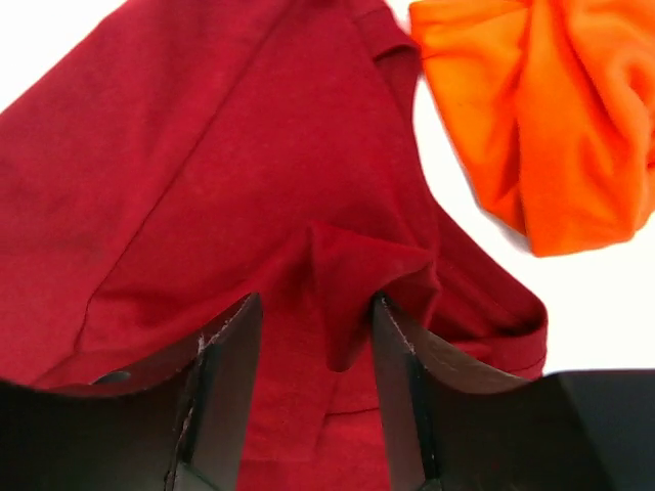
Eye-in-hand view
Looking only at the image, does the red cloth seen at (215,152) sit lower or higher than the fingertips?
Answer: The red cloth seen at (215,152) is higher in the image.
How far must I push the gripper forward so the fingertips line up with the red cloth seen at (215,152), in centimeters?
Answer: The approach-axis offset between the TCP and the red cloth seen at (215,152) is 8.0 cm.
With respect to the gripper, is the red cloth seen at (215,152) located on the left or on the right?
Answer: To grasp the red cloth seen at (215,152), the jaws have to slide left.
